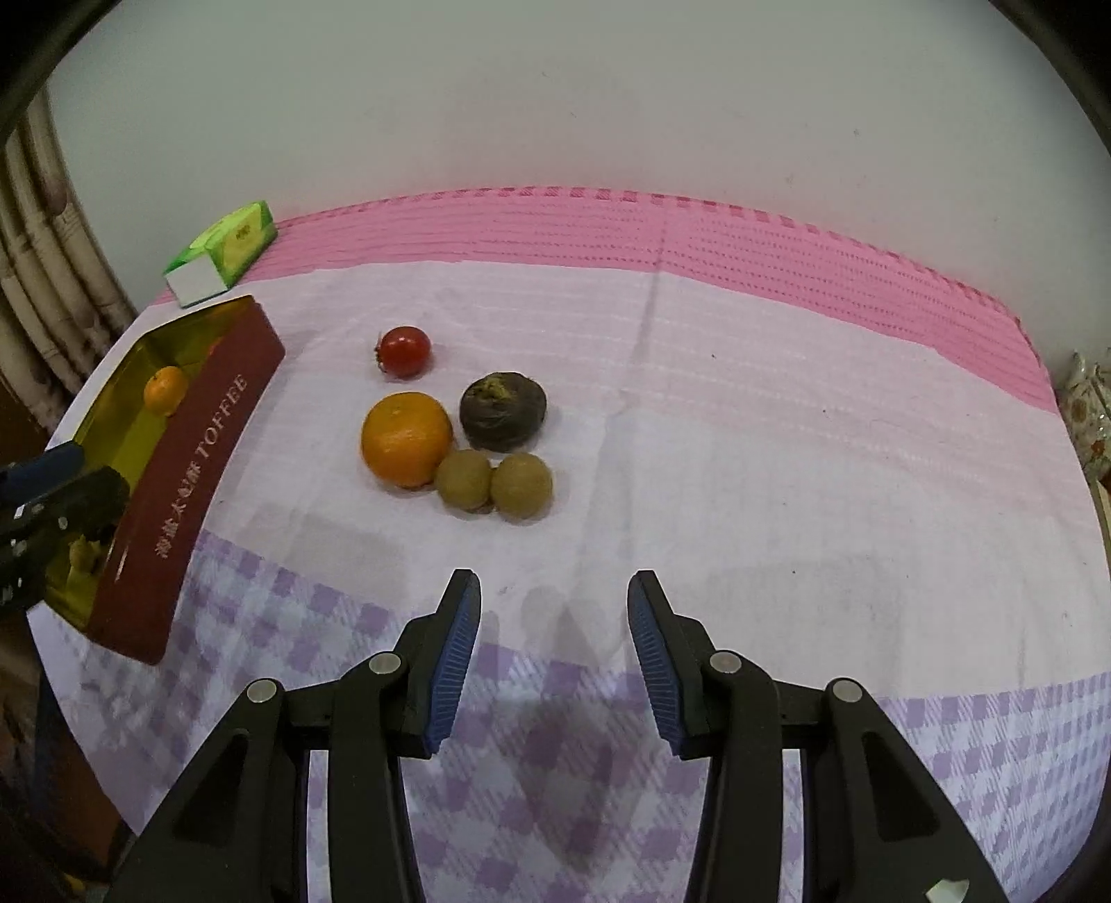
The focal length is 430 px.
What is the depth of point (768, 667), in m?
0.13
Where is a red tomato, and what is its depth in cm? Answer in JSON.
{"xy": [405, 351], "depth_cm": 21.0}
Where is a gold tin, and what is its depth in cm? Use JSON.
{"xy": [202, 445], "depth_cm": 18.0}
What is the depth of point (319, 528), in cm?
17.5
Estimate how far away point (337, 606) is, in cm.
15.4
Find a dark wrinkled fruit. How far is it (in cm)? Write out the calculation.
Location: (502, 412)
Edge pixels: (459, 412), (546, 412)
Apparent span = 546 - 459 = 87 px
Real span ≈ 3.8 cm
Depth = focal length · real span / apparent span = 430 · 3.8 / 87 = 18.8 cm
